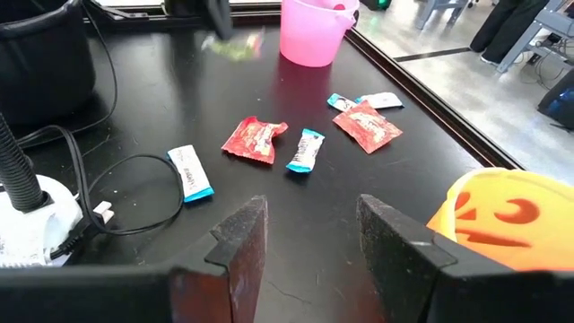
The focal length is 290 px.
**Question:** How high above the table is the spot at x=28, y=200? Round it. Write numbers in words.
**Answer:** two inches

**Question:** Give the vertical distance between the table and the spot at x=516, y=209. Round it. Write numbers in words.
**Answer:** four inches

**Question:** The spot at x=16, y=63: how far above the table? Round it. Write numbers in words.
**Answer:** four inches

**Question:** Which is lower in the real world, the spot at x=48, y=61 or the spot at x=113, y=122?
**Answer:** the spot at x=113, y=122

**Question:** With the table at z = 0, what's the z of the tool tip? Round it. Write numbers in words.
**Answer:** eight inches

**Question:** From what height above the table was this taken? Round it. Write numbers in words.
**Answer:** twelve inches

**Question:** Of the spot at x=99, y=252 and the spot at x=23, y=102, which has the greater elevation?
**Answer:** the spot at x=23, y=102

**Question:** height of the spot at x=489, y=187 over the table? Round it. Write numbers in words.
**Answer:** five inches

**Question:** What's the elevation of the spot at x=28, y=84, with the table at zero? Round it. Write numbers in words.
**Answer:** three inches

